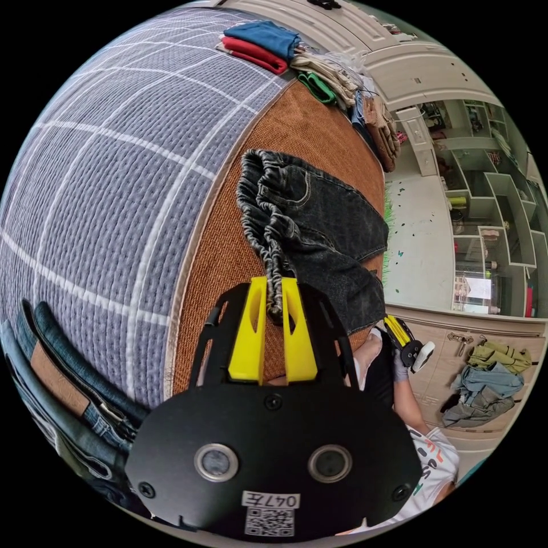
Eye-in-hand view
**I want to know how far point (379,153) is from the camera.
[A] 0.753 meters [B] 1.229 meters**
A

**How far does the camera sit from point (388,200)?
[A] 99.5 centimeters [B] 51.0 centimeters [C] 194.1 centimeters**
C

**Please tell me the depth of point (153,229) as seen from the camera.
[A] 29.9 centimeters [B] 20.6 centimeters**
B

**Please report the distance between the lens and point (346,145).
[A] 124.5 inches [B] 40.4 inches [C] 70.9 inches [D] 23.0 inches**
D

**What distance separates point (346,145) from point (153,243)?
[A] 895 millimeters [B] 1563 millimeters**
A

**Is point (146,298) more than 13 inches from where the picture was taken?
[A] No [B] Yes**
A

